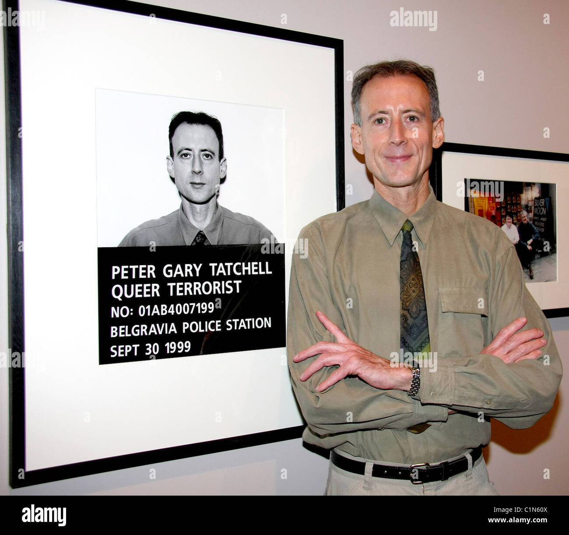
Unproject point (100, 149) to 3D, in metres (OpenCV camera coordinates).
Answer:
(-0.47, -0.30, 1.20)

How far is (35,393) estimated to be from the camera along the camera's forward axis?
1141 mm

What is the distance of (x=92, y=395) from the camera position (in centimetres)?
120

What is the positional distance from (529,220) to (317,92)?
97cm

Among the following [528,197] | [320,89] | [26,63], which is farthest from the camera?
[528,197]

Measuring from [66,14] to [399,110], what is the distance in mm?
874

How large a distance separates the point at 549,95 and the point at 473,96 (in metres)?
0.39

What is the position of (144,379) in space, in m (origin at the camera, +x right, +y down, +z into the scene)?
(-0.37, 0.30, 1.25)

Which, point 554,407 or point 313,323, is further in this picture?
point 554,407

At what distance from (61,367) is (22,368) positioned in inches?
3.3

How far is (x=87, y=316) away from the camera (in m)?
1.18

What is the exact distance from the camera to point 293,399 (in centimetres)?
145

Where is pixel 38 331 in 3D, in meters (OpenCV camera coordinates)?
(-0.59, 0.15, 1.14)

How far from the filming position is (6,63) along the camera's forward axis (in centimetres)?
111

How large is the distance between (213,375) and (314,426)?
327 millimetres

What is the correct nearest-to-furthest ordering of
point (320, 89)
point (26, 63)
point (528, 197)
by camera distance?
point (26, 63) → point (320, 89) → point (528, 197)

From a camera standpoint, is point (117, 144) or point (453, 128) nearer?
point (117, 144)

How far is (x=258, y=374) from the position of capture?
4.55 feet

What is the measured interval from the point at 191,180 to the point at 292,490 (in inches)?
38.9

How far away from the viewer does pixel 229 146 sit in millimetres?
1342

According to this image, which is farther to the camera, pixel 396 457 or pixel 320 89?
pixel 320 89

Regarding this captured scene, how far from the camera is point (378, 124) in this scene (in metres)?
1.31

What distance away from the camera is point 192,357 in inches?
51.1
